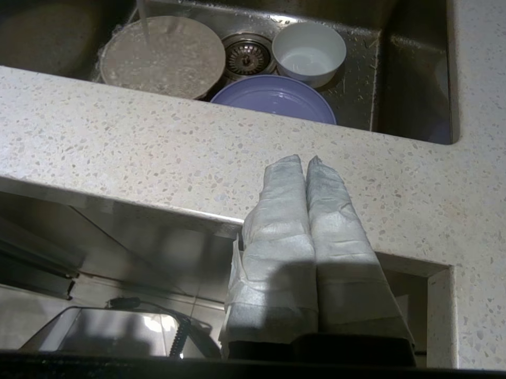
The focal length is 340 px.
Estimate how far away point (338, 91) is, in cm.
56.6
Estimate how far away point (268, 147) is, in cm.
26.1
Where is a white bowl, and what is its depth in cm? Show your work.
Position in the image: (308, 45)
Edge pixels: (275, 37), (340, 65)
Span in the image = √((340 - 275)² + (65 - 37)²) = 71 px
Real span ≈ 12.1 cm
Distance = focal length · real span / span in the image = 340 · 12.1 / 71 = 57.9 cm
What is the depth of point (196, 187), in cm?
24.4
